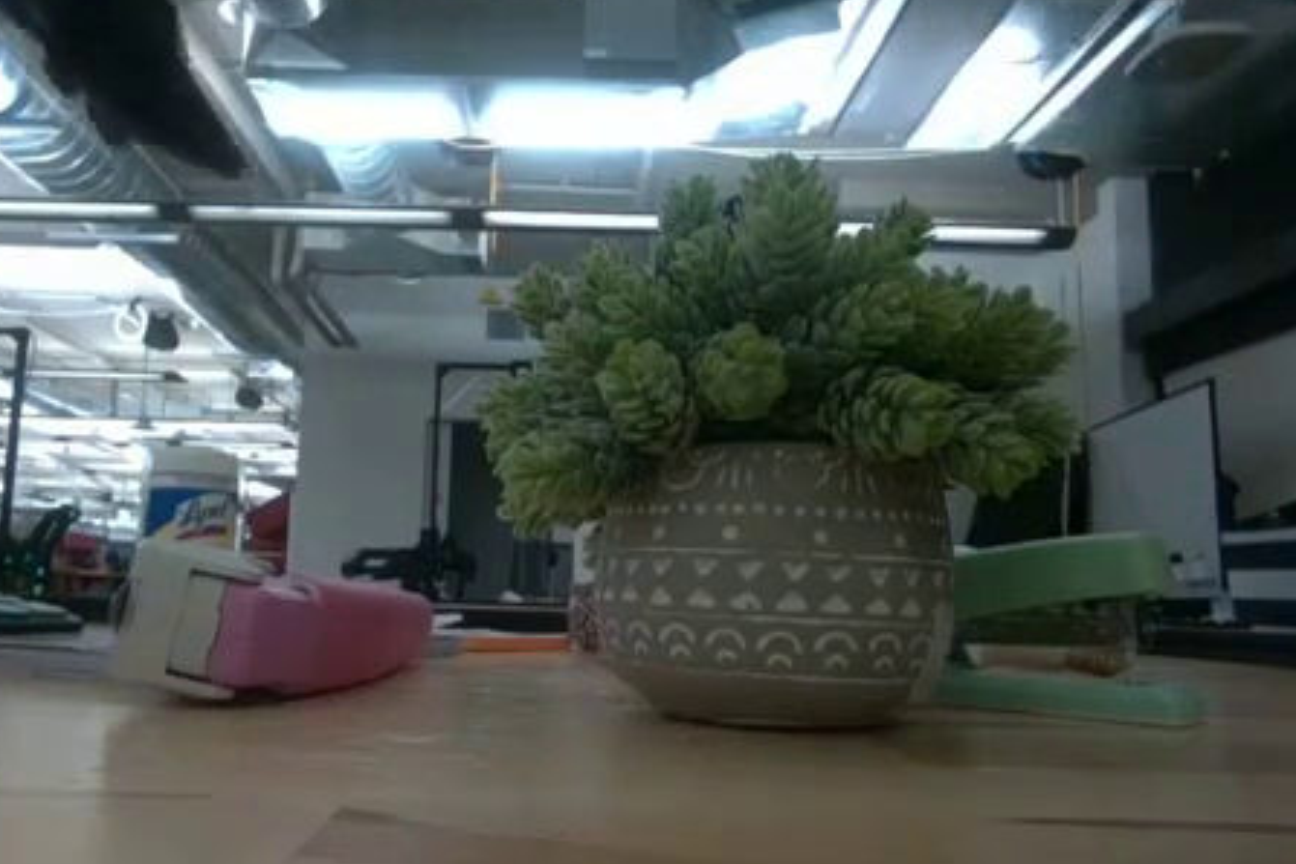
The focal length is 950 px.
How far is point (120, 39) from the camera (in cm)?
43.3
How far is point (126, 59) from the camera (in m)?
0.445
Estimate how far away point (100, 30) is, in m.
0.430
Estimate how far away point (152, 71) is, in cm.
45.8
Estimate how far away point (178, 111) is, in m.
0.461
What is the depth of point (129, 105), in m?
0.451
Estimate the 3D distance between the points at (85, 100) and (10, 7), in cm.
7.0
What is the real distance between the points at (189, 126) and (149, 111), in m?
0.019
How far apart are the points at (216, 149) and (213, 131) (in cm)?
0.8
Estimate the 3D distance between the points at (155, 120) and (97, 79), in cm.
2.9
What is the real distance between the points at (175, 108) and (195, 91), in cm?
1.3
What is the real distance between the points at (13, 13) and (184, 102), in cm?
8.5
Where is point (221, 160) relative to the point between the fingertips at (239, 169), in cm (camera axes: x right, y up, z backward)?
-0.6, 0.1, 0.8
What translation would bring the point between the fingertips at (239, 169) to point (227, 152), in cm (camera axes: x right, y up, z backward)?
-0.3, 0.6, 0.8
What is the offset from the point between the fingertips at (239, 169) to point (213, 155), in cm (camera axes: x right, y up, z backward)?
-1.0, 0.3, 1.1
